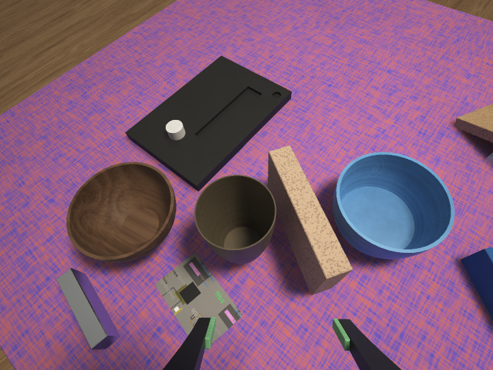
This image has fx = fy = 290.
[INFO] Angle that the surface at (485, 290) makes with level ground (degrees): 90 degrees
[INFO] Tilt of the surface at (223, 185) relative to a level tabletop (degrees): 88 degrees
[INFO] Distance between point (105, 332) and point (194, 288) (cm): 8.9 centimeters
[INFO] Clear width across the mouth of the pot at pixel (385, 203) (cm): 10.4 centimeters
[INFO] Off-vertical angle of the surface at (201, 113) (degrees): 90 degrees
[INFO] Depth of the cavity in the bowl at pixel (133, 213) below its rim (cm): 5.4 centimeters
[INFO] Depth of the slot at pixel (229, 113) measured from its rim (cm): 0.4 centimeters
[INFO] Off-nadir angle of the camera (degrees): 30 degrees
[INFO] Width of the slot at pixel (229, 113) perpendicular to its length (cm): 2.7 centimeters
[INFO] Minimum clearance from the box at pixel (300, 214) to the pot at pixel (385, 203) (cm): 2.4 centimeters
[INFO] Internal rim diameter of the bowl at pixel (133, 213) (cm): 10.4 centimeters
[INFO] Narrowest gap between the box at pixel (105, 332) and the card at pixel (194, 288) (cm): 5.2 centimeters
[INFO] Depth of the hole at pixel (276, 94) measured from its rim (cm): 0.4 centimeters
